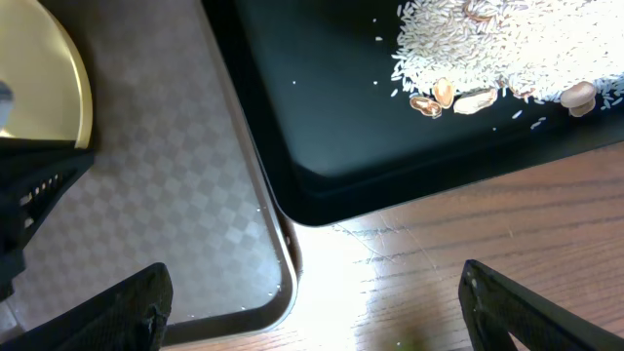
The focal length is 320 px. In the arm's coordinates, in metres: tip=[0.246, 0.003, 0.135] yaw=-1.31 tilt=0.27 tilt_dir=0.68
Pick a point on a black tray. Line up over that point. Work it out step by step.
Black tray: pixel (358, 156)
Where the gripper would land: (331, 185)
Offset right in the picture ≈ 0.019 m
Offset up in the picture ≈ 0.022 m
Picture right, in the arm's axes = (cos(yaw), sin(yaw)) = (cos(-1.31), sin(-1.31)) = (0.258, -0.966)
Picture up, in the arm's axes = (-sin(yaw), cos(yaw)) = (0.966, 0.258)
Move = offset right * picture right + offset up * picture up = 0.019 * (0.258, -0.966) + 0.022 * (0.966, 0.258) = (0.026, -0.013) m
New position = tip + move = (0.246, 0.003) + (0.026, -0.013) = (0.272, -0.010) m
Distance to move = sqrt(0.026^2 + (-0.013)^2) = 0.029 m
Lined up already (within 0.02 m)? 0.029 >= 0.02, so no
